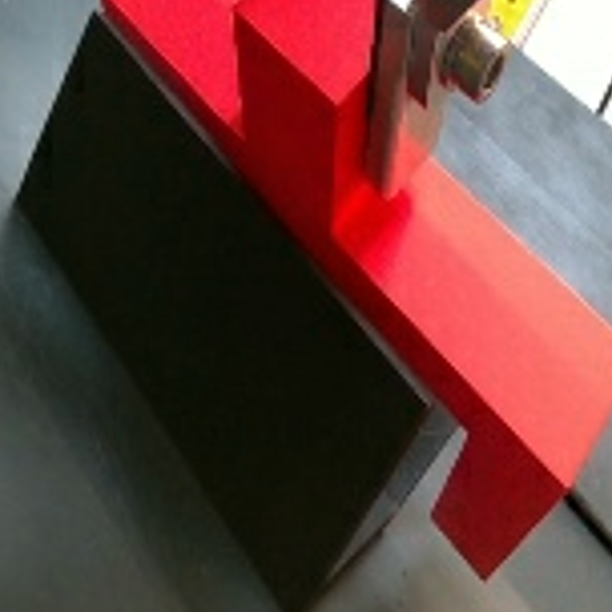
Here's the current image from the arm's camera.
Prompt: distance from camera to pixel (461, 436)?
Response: Pixel (461, 436) appears at a camera distance of 29.4 cm.

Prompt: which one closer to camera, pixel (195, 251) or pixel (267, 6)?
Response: When pixel (195, 251) and pixel (267, 6) are compared by distance to the camera, the closer is pixel (267, 6).

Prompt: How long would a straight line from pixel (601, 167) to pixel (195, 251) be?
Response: The estimated distance from pixel (195, 251) to pixel (601, 167) is 34.7 cm.

